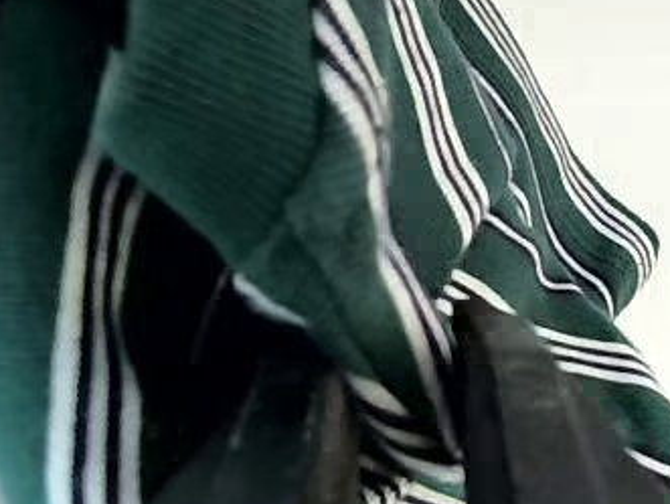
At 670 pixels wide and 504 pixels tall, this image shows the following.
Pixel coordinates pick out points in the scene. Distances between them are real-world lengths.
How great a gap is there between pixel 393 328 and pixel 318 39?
1.35 inches

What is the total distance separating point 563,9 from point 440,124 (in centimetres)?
10.5

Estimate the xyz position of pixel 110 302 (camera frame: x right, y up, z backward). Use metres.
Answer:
(-0.028, -0.006, -0.083)

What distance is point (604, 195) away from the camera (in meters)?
0.171

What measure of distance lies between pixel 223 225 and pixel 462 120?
0.209ft

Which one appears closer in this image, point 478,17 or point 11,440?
point 11,440

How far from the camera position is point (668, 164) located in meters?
0.204

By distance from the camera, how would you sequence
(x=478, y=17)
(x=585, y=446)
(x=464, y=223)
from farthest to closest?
1. (x=478, y=17)
2. (x=464, y=223)
3. (x=585, y=446)

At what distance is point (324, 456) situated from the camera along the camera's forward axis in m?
0.067

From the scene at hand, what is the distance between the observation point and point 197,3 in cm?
6.6

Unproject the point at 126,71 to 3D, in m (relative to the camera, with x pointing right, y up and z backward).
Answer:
(-0.021, 0.019, -0.067)

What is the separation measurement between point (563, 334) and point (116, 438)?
99 millimetres

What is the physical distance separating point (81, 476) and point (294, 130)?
0.052 m

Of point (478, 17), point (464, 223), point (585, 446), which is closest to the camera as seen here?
point (585, 446)

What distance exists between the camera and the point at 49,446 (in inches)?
3.28

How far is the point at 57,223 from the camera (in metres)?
0.081

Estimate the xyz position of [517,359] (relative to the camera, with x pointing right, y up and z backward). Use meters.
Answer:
(0.023, -0.013, -0.074)

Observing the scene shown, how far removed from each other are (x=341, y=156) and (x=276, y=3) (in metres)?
0.018

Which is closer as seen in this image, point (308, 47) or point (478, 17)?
point (308, 47)

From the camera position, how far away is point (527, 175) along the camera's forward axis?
0.152 m

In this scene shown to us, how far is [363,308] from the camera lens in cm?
7.2

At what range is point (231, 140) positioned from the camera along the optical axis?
6.6cm
